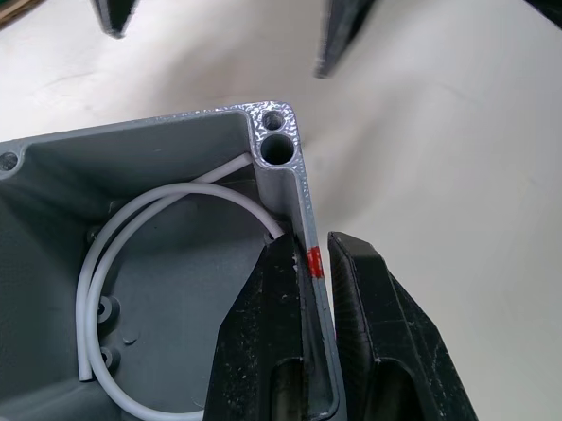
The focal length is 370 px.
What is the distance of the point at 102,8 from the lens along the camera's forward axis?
0.380 feet

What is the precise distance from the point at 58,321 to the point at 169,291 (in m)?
0.03

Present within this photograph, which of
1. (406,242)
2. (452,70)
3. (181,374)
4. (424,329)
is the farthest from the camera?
(452,70)

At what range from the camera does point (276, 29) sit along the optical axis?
0.582ft

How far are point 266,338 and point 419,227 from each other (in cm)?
9.9

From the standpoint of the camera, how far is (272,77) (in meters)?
0.17

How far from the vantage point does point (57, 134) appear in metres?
0.08

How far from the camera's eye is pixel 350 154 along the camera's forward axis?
154 millimetres

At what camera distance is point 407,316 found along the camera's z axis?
0.220 ft

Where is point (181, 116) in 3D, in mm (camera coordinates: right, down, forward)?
(-22, -21, 82)

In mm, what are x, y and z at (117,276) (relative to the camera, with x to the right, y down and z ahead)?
(-50, 20, 112)

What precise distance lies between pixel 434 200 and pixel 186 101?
0.11 m

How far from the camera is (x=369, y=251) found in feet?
0.28

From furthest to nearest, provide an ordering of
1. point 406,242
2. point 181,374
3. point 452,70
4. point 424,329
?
point 452,70 > point 406,242 > point 181,374 > point 424,329

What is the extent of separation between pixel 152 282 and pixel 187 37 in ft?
0.41

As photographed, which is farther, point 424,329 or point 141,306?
point 141,306

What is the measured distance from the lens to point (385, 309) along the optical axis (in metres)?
0.07

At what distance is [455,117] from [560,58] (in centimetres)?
5.9

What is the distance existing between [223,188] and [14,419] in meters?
0.07

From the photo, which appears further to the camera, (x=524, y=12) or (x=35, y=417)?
(x=524, y=12)

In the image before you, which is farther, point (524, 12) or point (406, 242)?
point (524, 12)

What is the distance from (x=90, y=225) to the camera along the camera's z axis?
113 millimetres

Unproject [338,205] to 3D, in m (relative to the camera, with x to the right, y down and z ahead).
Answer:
(0.022, -0.002, 0.146)
